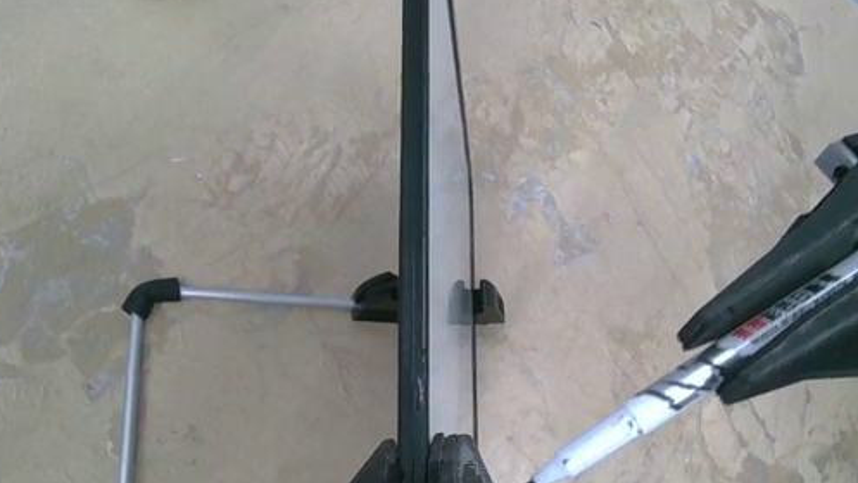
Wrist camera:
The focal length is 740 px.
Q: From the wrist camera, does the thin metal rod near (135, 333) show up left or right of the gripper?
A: left
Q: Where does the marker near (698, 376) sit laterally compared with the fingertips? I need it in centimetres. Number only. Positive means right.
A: 6.2
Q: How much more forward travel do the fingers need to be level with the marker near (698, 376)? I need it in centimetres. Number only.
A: 2.8
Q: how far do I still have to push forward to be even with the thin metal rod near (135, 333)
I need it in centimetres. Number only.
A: 12.7
